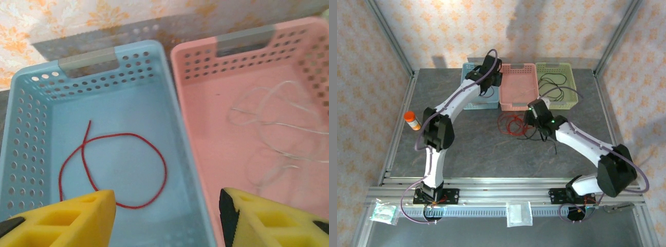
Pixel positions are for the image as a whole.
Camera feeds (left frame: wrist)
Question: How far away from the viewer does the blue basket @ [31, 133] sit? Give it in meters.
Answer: I'd estimate 0.275 meters.

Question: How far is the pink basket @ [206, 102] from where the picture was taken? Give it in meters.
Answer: Somewhere near 0.322 meters.

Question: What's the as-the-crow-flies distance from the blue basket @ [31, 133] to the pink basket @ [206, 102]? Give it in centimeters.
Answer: Approximately 25.8 centimeters.

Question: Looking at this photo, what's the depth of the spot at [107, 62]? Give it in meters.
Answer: It's 0.289 meters away.

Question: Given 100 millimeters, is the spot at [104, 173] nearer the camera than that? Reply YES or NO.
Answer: NO

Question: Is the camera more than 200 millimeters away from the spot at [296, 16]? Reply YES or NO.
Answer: YES

